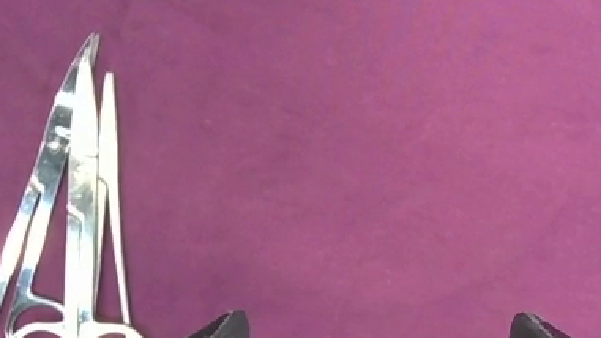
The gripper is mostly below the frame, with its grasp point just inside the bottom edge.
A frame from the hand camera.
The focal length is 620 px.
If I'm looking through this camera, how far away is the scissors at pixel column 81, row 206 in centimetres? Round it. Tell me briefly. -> Roughly 25 centimeters.
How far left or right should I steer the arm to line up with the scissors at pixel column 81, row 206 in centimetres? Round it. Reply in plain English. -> Roughly 12 centimeters left for the scissors at pixel column 81, row 206.
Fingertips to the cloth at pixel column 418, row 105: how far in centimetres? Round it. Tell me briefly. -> Roughly 15 centimeters.
